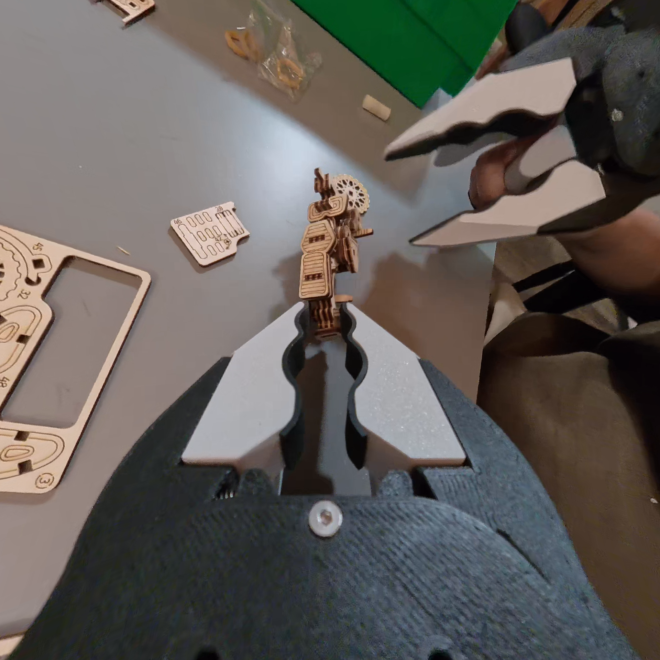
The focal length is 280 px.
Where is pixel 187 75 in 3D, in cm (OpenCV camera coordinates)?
(-8.9, -15.8, 17.2)

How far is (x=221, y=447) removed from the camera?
6.6 centimetres

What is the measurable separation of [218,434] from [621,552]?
22.1 cm

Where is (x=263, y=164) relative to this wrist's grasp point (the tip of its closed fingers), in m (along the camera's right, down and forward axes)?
(-0.043, -0.094, 0.028)

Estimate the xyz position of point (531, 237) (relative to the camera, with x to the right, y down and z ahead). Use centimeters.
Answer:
(143.1, -65.6, 196.1)

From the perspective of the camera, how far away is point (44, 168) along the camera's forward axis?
0.408 feet

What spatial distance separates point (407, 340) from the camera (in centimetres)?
19.4

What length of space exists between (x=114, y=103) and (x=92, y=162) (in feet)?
0.14

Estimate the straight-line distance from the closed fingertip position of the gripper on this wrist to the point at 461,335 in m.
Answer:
0.13

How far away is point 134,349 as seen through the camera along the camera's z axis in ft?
0.40

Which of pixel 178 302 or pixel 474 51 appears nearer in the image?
pixel 178 302

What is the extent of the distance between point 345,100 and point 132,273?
23.1cm

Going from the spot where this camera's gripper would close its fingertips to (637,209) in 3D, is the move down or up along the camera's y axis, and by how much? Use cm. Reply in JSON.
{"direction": "up", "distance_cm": 8.8}

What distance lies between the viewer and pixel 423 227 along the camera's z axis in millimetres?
239

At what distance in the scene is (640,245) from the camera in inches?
9.72

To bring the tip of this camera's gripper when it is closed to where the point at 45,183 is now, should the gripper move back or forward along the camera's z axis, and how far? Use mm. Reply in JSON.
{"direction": "back", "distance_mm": 30}

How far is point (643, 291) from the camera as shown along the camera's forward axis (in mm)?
276

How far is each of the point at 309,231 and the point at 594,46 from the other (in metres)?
0.17

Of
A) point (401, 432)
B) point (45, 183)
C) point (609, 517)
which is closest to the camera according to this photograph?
point (401, 432)

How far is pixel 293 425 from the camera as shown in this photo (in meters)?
0.07

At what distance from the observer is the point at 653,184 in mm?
149

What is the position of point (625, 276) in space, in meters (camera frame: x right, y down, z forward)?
(0.291, -0.052, 0.272)

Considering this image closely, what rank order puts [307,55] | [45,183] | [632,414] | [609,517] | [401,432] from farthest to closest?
[307,55]
[632,414]
[609,517]
[45,183]
[401,432]

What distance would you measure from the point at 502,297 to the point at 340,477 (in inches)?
11.80

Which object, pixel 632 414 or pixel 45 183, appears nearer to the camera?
pixel 45 183

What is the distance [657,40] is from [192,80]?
25.3cm

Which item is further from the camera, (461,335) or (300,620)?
(461,335)
